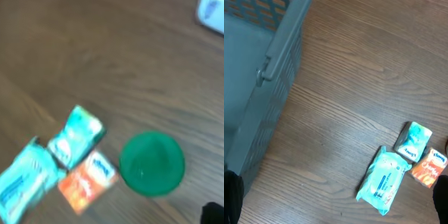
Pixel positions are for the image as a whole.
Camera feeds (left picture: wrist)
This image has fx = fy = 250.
Query: what is distance of the green-lidded jar at pixel (152, 164) to the camera
Tell me briefly.
Result: Looks like 246 mm.
Query: Would you mind estimating how wide the green-lidded jar at pixel (152, 164) is? Tell me briefly.
Result: My estimate is 65 mm.
Query: 80 mm wide hole, the small teal packet at pixel (77, 129) pass or not
(yes/no)
Result: yes
Query: Any idea how far the teal wipes pack at pixel (19, 188) is from the small teal packet at pixel (77, 129)? Tell me briefly.
Result: About 120 mm.
Query: How long does the small teal packet at pixel (77, 129) measure from end to end? Tell me briefly.
Result: It's 79 mm long.
